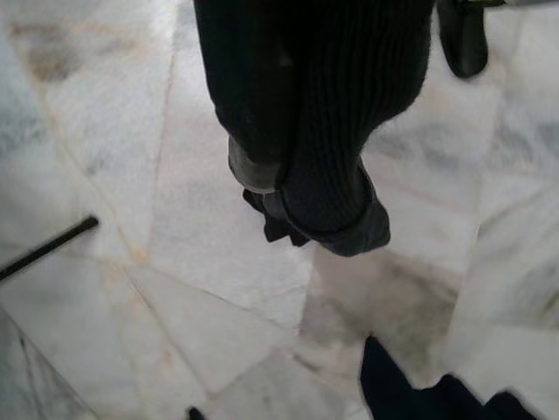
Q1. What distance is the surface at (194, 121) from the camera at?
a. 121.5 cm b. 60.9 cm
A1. b

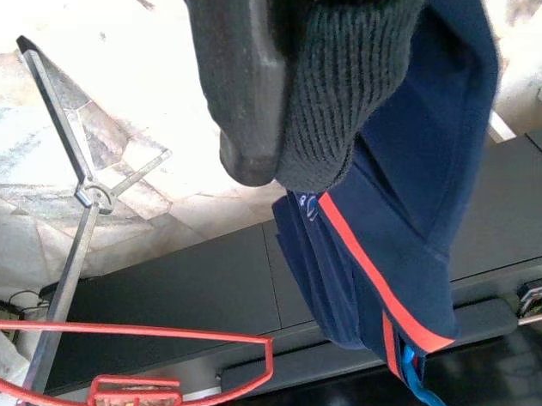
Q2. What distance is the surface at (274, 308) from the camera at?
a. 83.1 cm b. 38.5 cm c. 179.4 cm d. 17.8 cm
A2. a

